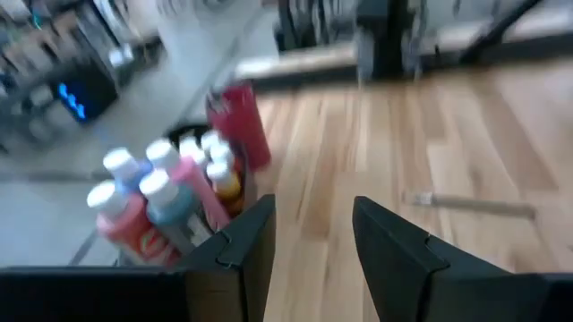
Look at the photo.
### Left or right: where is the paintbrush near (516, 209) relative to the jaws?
right

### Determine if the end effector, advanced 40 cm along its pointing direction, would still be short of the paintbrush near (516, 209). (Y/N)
N

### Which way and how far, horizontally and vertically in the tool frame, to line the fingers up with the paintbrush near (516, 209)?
25.0 cm right and 10.6 cm down

